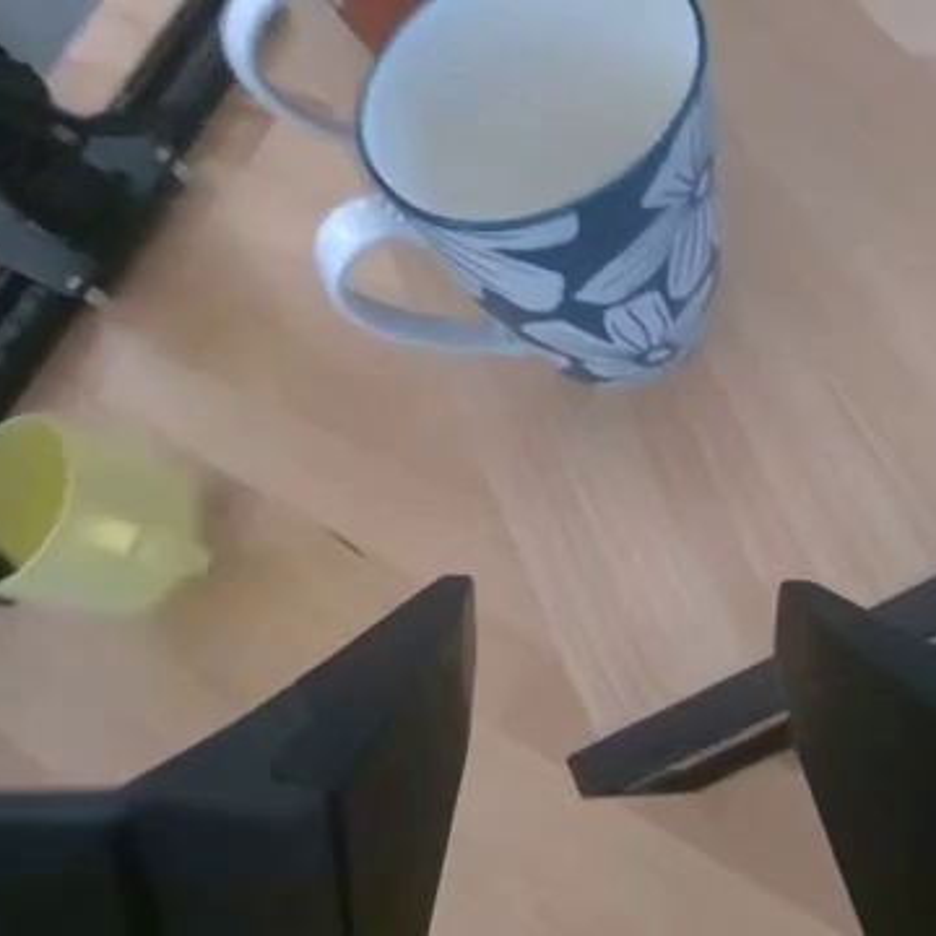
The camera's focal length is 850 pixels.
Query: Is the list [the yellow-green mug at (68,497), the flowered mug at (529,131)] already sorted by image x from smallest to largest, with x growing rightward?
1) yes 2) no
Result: 1
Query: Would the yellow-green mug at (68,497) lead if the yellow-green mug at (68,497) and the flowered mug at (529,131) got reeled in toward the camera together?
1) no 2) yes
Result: 1
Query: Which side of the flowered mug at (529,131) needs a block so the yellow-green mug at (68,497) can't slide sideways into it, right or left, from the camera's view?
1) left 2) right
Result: 1
